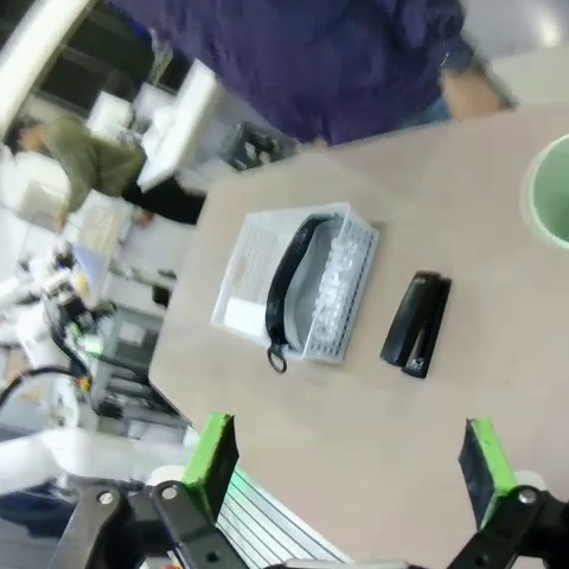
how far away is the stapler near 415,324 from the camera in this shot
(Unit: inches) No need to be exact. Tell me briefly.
From the viewpoint of this photo, the stapler near 415,324 is 18 inches away.
